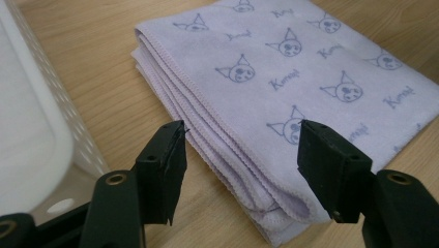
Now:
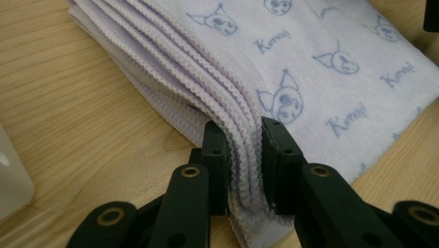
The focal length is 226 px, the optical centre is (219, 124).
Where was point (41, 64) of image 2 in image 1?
[120, 112]
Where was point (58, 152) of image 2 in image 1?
hidden
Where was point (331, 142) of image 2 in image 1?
hidden
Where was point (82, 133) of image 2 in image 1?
hidden
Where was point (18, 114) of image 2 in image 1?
[109, 148]
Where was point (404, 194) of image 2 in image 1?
hidden
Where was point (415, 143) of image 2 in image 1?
[426, 156]
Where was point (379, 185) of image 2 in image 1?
hidden
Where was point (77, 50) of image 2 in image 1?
[141, 99]
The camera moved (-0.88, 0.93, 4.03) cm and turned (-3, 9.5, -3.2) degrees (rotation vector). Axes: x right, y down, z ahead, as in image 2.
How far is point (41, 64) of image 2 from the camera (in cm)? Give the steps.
Same point in image 1: (120, 112)
Lens distortion: small
Without the rotation = (120, 112) rotated by (3, -9.5, 3.2) degrees = (72, 91)
Shift in x = 72 - 41 = 31 px
Pixels from centre = 72 - 219 = -147 px
Depth = (focal length · move right - pixels from centre · move ahead) / shift = (226 · (-0.88) - (-147) · 4.03) / 31 = (-198.88 - (-592.41)) / 31 = 393.53 / 31 = 12.7 cm
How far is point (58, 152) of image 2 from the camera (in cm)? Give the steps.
Same point in image 1: hidden, so can't triangulate
Depth by eye ≈ 10.5 cm
